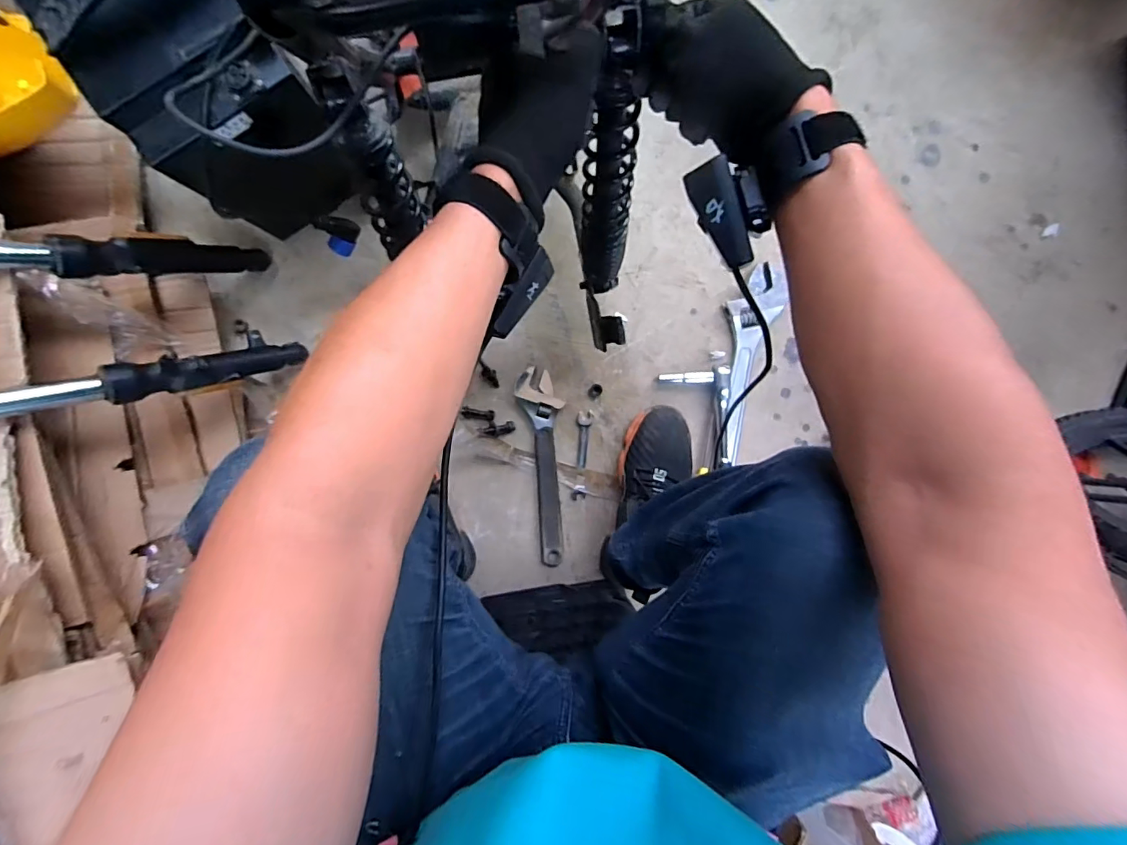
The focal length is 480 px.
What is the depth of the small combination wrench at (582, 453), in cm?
72.4
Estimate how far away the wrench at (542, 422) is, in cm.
72.0
